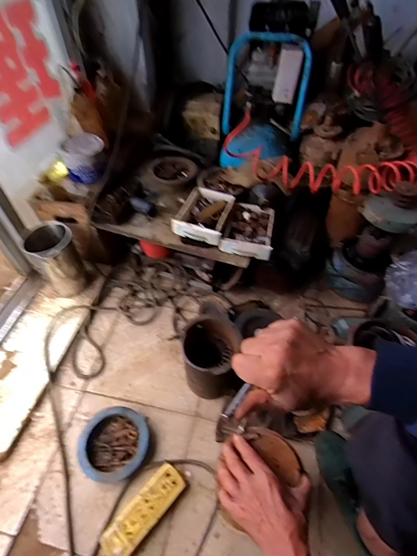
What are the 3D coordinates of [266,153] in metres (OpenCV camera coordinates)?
(0.194, -0.418, 1.061)

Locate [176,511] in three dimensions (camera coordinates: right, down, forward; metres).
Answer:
(-0.070, 0.511, 0.692)

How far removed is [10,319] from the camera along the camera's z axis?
991mm

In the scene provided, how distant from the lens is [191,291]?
1079 millimetres

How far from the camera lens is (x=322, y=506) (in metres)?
0.679

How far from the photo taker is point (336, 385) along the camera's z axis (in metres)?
0.329

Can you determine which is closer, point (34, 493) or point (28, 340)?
point (34, 493)

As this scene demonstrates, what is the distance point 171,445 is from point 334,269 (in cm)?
72.3

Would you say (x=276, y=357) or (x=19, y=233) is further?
(x=19, y=233)

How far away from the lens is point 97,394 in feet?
2.809

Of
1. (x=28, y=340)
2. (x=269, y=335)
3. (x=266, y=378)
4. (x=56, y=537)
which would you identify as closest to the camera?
(x=266, y=378)

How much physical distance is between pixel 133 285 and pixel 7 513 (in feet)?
2.147

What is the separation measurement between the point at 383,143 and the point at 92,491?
1.199 m

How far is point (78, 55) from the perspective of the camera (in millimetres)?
1117

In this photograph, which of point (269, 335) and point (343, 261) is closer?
point (269, 335)

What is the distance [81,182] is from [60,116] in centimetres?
28.6

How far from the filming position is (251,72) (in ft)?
3.838

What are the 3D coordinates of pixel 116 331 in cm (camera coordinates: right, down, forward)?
(-28.7, 16.8, 98.3)

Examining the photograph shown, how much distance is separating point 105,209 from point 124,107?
1.154ft

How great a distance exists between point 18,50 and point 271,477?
1202mm

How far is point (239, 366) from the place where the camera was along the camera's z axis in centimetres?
34.7

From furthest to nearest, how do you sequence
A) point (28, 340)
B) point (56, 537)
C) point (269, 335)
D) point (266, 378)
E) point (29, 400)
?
point (28, 340)
point (29, 400)
point (56, 537)
point (269, 335)
point (266, 378)

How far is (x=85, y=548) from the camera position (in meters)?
0.656
